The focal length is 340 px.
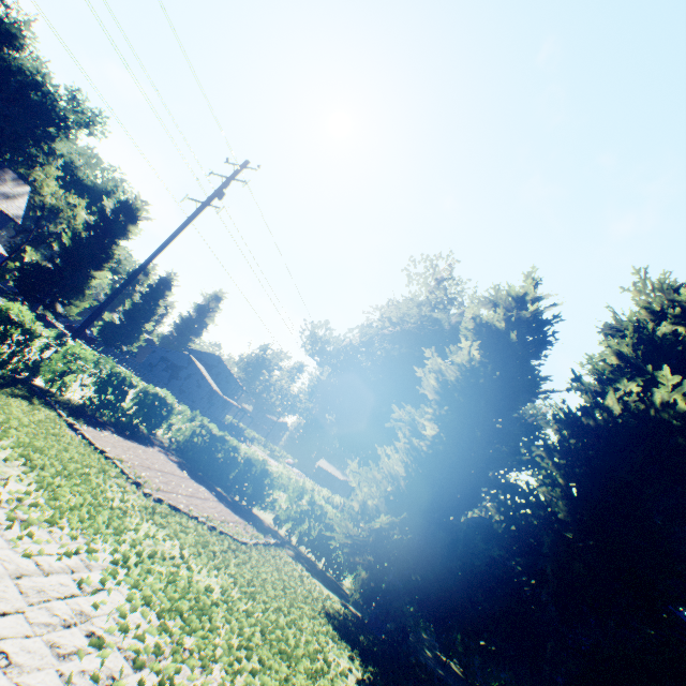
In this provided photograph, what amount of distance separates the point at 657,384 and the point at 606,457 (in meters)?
2.49

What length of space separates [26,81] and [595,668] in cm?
7113

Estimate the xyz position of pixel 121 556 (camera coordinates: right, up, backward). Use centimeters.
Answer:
(-327, -316, -507)

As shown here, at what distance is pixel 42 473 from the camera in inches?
234

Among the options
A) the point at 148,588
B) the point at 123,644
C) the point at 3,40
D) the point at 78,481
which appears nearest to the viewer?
the point at 123,644

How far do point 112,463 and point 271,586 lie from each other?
16.1 feet

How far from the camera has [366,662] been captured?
6.83 m

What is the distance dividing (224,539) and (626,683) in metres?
8.79

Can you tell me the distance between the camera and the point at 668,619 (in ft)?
24.3

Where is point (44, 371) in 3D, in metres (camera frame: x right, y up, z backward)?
(-8.87, -0.84, -10.19)

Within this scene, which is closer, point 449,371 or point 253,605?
point 253,605

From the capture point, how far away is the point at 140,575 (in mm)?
4965

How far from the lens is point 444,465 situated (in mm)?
9273

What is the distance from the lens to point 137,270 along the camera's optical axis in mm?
13211

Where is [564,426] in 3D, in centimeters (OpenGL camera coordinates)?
(647, -243, -1002)

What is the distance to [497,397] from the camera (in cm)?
1045

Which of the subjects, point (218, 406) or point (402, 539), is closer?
point (402, 539)

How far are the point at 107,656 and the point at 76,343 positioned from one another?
1009 cm

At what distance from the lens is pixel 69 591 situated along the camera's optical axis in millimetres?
3912

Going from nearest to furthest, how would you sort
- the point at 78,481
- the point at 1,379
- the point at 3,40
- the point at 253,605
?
the point at 253,605
the point at 78,481
the point at 1,379
the point at 3,40

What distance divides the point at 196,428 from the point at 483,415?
12.7 m

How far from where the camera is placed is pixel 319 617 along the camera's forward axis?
302 inches
